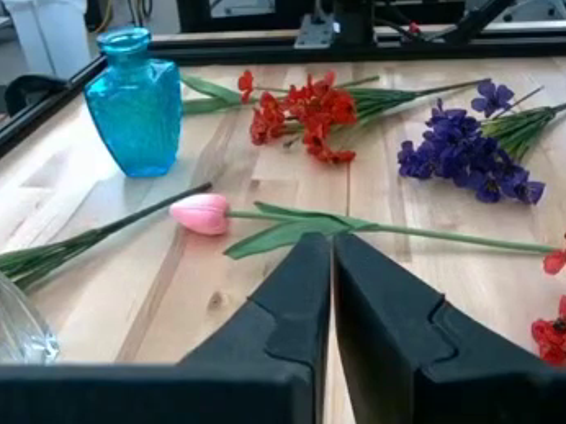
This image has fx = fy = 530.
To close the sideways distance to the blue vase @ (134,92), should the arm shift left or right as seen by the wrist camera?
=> Left.
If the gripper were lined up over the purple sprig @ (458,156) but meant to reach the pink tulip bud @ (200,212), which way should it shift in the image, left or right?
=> Left.
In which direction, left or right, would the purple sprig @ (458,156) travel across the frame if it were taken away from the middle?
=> Right.
